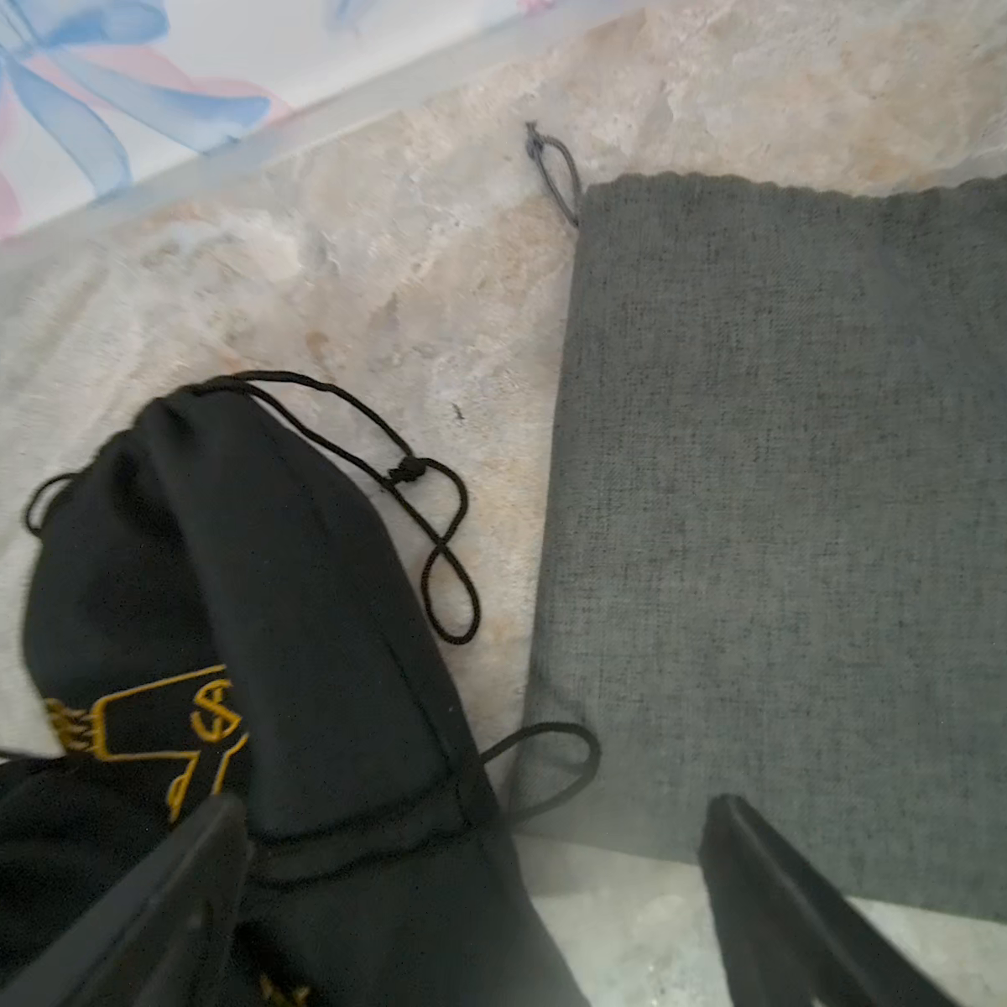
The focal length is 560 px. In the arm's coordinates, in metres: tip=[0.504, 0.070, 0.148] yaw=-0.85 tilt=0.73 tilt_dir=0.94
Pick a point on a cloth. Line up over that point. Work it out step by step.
Cloth: at (233, 659)
Where the gripper would land: (544, 736)
Gap right in the image ≈ -0.079 m
Gap up in the image ≈ 0.024 m
Image right, in the arm's axes = (cos(yaw), sin(yaw)) = (cos(-0.85), sin(-0.85)) = (0.660, -0.751)
Image up, in the arm's axes = (-sin(yaw), cos(yaw)) = (0.751, 0.660)
Move = gap right × image right + gap up × image up = -0.079 × (0.660, -0.751) + 0.024 × (0.751, 0.660) = (-0.034, 0.075) m
New position = tip + move = (0.504, 0.070) + (-0.034, 0.075) = (0.470, 0.145) m
Length of the move = √((-0.034)² + 0.075²) = 0.082 m
Lined up to begin with (within 0.02 m)? 0.082 ≥ 0.02, so no
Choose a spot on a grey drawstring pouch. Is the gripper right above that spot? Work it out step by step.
Grey drawstring pouch: at (854, 623)
Where the gripper would land: (544, 736)
Gap right in the image ≈ 0.104 m
Gap up in the image ≈ 0.036 m
Image right, in the arm's axes = (cos(yaw), sin(yaw)) = (cos(-0.85), sin(-0.85)) = (0.660, -0.751)
Image up, in the arm's axes = (-sin(yaw), cos(yaw)) = (0.751, 0.660)
Move = gap right × image right + gap up × image up = 0.104 × (0.660, -0.751) + 0.036 × (0.751, 0.660) = (0.096, -0.054) m
New position = tip + move = (0.504, 0.070) + (0.096, -0.054) = (0.600, 0.016) m
Length of the move = √(0.096² + (-0.054)²) = 0.110 m
Lined up (within 0.02 m)? 0.110 ≥ 0.02, so no
